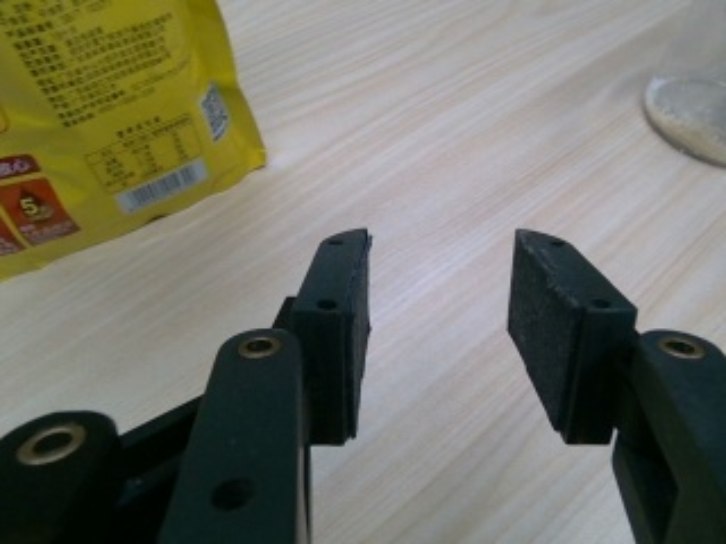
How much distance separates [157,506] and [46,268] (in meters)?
0.169

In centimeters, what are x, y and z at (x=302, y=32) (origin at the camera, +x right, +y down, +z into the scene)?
(-3.5, -14.1, 29.4)

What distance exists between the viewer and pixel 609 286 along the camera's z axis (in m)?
0.081

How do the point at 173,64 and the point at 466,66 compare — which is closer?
the point at 173,64

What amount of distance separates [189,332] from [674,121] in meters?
0.250

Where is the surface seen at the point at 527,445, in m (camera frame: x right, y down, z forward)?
(0.053, 0.056, 0.153)

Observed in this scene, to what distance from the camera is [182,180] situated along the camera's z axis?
199 millimetres

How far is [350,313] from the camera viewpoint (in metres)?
0.079

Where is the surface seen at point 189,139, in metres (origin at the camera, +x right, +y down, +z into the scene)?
(-0.063, -0.049, 0.186)

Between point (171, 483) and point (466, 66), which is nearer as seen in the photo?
point (171, 483)

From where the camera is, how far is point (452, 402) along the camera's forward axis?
0.162 metres

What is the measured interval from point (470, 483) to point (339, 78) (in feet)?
0.697

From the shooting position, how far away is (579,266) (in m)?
0.089

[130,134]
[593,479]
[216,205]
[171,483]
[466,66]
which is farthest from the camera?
[466,66]

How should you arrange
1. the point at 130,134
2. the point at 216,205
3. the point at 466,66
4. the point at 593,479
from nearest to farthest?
the point at 593,479, the point at 130,134, the point at 216,205, the point at 466,66

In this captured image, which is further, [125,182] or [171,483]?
[125,182]

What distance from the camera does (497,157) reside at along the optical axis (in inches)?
9.05

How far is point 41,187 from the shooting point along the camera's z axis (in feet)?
0.563

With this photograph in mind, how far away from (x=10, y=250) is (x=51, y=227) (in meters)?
0.017

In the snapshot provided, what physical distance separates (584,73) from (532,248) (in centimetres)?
22.2

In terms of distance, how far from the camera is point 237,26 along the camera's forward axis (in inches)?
11.76

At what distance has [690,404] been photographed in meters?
0.058

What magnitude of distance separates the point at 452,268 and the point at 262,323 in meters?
0.075
